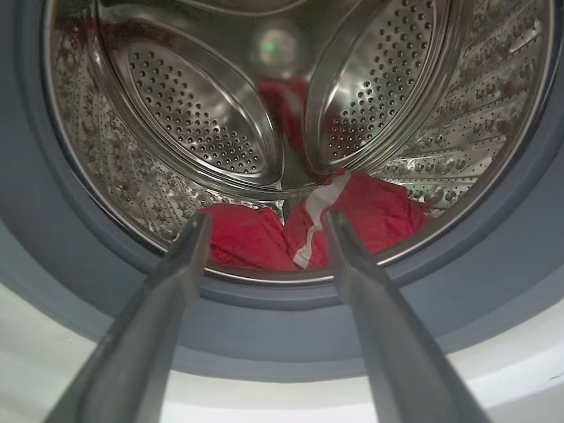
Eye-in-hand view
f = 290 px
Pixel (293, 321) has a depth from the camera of 25.4 centimetres.
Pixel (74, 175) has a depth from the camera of 19.6 centimetres.
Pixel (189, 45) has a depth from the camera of 42.1 centimetres.
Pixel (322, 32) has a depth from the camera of 42.5 centimetres.
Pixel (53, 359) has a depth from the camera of 21.6 centimetres.
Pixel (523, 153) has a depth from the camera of 18.8 centimetres.
